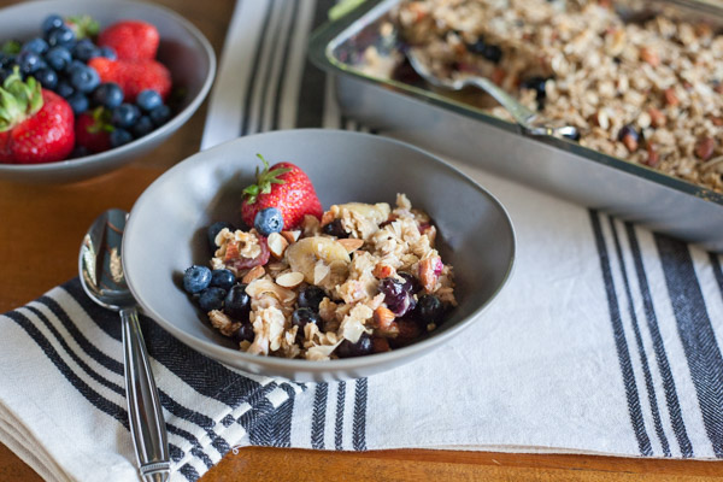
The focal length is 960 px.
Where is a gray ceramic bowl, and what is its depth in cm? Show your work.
Pixel: (335, 183)
Opposite edges: (125, 241), (509, 227)
Size in pixels = √((509 - 125)² + (241 - 227)²) = 384 px
True size ≈ 17.3 cm
Distance from the camera = focal length · true size / size in pixels = 960 · 17.3 / 384 = 43.2 cm
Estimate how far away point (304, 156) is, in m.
0.460
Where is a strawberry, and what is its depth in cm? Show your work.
Pixel: (134, 76)
Opposite edges: (88, 64), (170, 83)
Size in pixels = √((170 - 88)² + (83 - 64)²) = 84 px
True size ≈ 4.6 cm
Distance from the camera = focal length · true size / size in pixels = 960 · 4.6 / 84 = 52.6 cm
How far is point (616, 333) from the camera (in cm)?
45.0
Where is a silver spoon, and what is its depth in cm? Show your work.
Pixel: (498, 95)
Opposite edges: (406, 56), (576, 137)
Size in pixels = √((576 - 406)² + (137 - 56)²) = 188 px
True size ≈ 9.8 cm
Distance from the camera = focal length · true size / size in pixels = 960 · 9.8 / 188 = 50.0 cm
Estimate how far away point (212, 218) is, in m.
0.444
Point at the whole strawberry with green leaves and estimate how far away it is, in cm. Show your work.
Pixel: (281, 194)
Opposite edges: (244, 190), (318, 198)
Size in pixels = √((318 - 244)² + (198 - 190)²) = 74 px
True size ≈ 3.4 cm
Distance from the camera = focal length · true size / size in pixels = 960 · 3.4 / 74 = 44.1 cm
